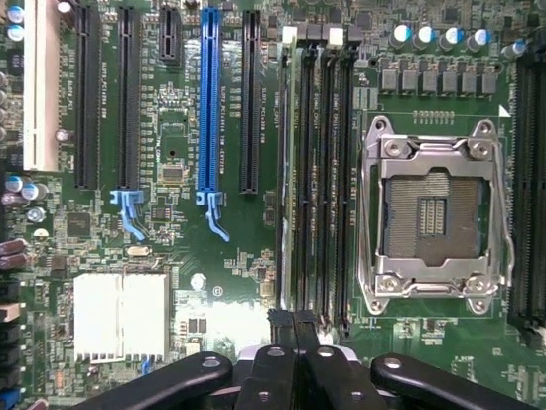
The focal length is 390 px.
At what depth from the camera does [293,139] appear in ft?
0.653

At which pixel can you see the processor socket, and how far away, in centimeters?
(434, 214), 20.2 centimeters

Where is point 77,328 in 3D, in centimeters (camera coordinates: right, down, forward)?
(-9.6, 6.0, 19.1)

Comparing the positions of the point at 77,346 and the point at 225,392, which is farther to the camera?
the point at 77,346

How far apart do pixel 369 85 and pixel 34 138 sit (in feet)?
0.550

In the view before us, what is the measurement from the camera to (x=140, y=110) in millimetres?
199

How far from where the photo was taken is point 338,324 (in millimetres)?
202

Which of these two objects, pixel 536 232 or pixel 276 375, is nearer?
pixel 276 375

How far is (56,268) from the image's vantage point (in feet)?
0.656

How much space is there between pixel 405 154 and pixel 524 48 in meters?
0.081

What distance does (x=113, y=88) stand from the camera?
0.198 metres

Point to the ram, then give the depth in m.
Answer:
[285,176], 0.201 m

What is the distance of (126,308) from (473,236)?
0.181 metres

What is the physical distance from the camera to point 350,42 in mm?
183

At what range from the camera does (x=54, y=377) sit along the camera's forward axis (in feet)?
0.664

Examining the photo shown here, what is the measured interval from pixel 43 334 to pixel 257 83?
169 mm

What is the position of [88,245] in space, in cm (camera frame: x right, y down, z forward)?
(-9.4, 2.1, 20.0)

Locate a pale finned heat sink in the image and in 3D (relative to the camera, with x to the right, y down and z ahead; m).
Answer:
(119, 316), at (-0.076, 0.055, 0.193)

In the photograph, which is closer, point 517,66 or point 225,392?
point 225,392

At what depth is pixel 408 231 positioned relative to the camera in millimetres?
202
